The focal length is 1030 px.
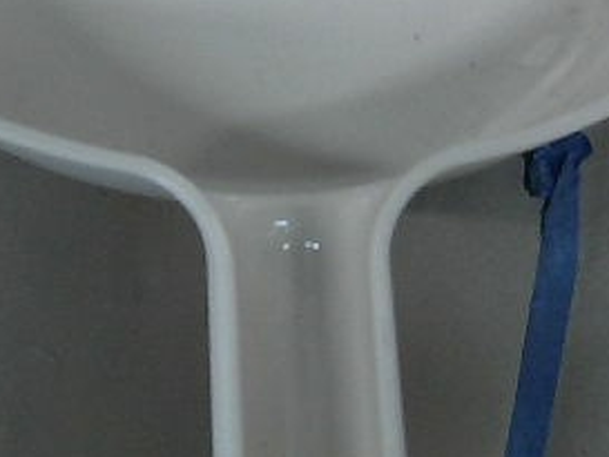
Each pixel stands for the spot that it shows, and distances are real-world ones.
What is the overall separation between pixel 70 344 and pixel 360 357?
0.12 metres

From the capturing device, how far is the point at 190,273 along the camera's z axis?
26.0cm

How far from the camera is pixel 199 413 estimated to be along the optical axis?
0.847ft

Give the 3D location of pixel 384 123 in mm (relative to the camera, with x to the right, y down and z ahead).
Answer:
(17, -22, 227)

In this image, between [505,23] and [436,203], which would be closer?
[505,23]

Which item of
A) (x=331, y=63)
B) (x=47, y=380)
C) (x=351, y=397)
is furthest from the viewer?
(x=47, y=380)

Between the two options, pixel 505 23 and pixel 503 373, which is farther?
pixel 503 373

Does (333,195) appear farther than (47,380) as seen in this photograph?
No

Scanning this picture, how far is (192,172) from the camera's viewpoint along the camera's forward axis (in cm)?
22.2

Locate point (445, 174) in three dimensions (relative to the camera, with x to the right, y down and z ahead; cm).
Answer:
(2.3, -0.9, 17.7)

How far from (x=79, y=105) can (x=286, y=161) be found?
45 mm

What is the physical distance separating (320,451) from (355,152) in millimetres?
86

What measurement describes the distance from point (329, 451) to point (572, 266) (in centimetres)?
13.0

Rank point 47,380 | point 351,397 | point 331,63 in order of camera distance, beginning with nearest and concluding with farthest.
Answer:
1. point 351,397
2. point 331,63
3. point 47,380

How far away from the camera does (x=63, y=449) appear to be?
25.6 cm

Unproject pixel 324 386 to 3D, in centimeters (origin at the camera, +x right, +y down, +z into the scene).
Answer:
(0.3, 2.4, 15.8)

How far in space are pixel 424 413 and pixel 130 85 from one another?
0.11 meters

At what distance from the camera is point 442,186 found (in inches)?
10.43

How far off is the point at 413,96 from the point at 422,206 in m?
0.04

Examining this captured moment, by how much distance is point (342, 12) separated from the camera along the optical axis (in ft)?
0.75

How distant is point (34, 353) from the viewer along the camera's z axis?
0.26m

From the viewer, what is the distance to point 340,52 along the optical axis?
0.23 meters

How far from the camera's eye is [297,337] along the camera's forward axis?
16.0cm
